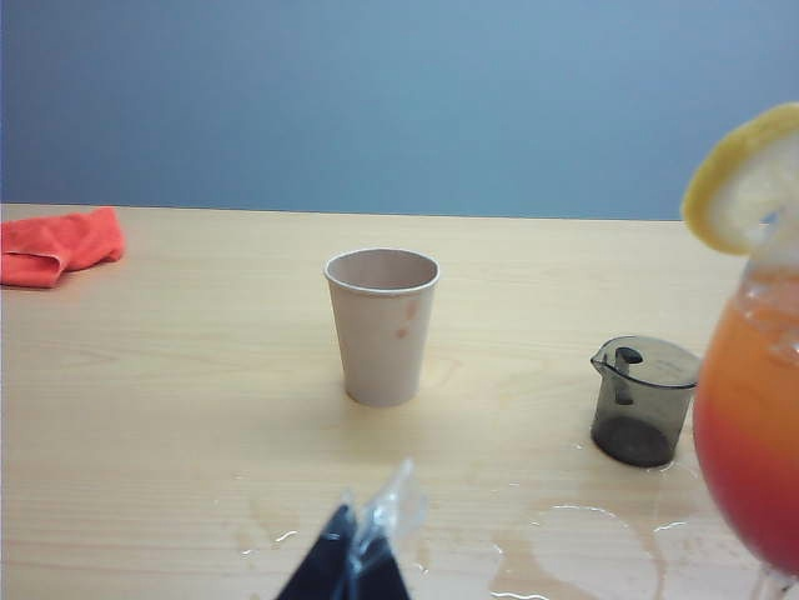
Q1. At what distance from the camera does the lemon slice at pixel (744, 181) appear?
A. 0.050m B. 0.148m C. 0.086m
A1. B. 0.148m

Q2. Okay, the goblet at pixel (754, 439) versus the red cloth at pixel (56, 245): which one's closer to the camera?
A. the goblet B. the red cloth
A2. A. the goblet

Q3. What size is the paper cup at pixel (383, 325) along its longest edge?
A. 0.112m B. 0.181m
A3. A. 0.112m

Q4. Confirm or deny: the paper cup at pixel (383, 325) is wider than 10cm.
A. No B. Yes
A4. A. No

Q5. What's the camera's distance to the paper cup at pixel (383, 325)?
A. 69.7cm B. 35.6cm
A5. B. 35.6cm

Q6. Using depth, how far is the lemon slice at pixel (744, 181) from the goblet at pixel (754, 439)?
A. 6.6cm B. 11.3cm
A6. A. 6.6cm

